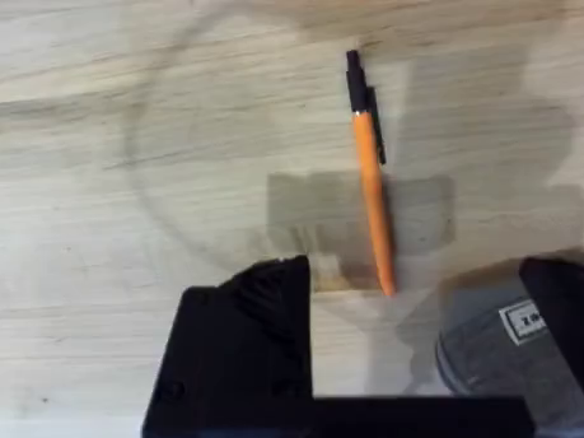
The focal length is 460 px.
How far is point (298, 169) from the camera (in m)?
0.28
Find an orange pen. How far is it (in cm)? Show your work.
Pixel: (361, 93)
Edges: (355, 51), (391, 294)
Apparent size = sqrt((391 - 355)^2 + (294 - 51)^2) = 246 px
Actual size: about 14.3 cm
Distance = focal length * actual size / apparent size = 460 * 14.3 / 246 = 26.7 cm
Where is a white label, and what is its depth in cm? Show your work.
Pixel: (523, 320)
Edges: (514, 304), (531, 338)
Apparent size = sqrt((531 - 514)^2 + (338 - 304)^2) = 38 px
Actual size: about 2.0 cm
Distance = focal length * actual size / apparent size = 460 * 2.0 / 38 = 24.2 cm
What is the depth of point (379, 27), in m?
0.25
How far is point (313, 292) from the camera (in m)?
0.30
